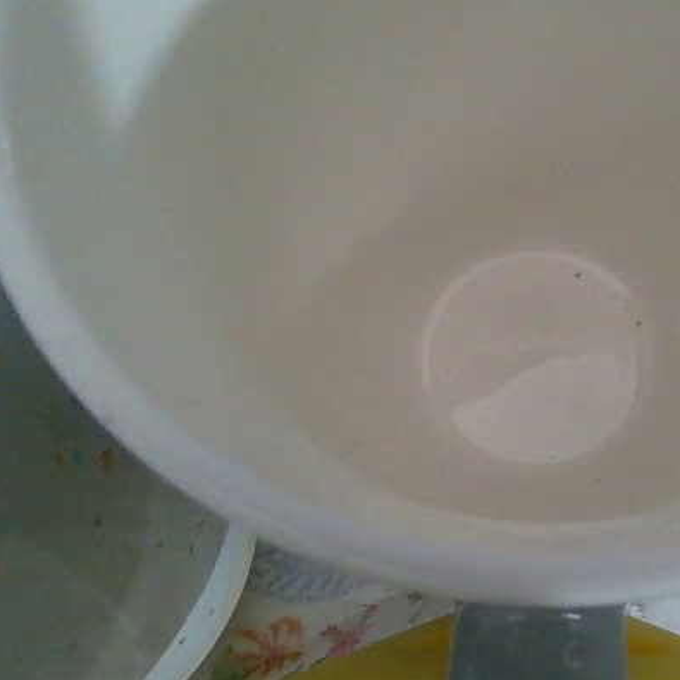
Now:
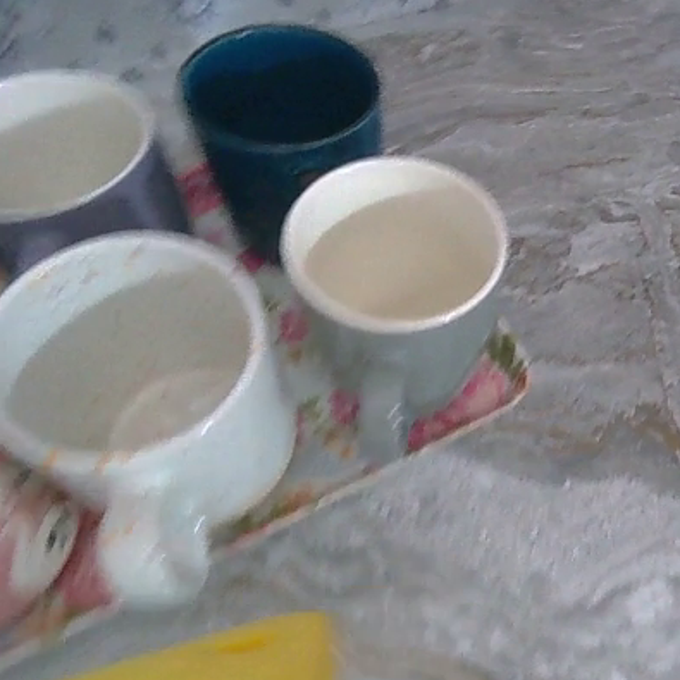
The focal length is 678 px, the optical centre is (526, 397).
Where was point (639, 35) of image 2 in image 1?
out of view
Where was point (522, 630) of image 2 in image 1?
out of view
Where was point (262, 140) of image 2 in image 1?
out of view
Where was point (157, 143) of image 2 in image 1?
out of view
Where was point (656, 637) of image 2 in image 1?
out of view
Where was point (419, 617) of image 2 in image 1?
out of view
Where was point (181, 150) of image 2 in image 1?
out of view
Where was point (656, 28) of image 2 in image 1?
out of view
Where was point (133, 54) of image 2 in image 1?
out of view
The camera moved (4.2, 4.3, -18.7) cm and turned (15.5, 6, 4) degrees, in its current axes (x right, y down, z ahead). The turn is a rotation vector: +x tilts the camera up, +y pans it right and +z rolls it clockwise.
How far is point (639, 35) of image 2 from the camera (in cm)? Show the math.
Match in image 1: out of view, so can't triangulate
Depth by eye ≈ 50.9 cm
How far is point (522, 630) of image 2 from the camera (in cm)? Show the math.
Match in image 1: out of view, so can't triangulate
Depth by eye ≈ 28.6 cm
